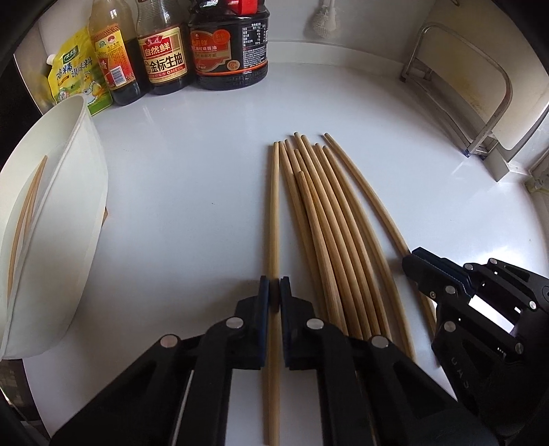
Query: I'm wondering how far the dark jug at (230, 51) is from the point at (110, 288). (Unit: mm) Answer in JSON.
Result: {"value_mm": 259}
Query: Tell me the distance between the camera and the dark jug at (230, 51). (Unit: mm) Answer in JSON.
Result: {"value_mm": 168}
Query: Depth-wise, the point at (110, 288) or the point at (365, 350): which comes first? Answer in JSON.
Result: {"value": "point at (365, 350)"}
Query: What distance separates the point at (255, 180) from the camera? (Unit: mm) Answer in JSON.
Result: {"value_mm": 161}
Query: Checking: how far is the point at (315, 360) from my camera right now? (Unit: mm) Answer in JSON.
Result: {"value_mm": 64}
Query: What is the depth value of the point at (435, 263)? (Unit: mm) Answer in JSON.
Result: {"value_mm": 110}
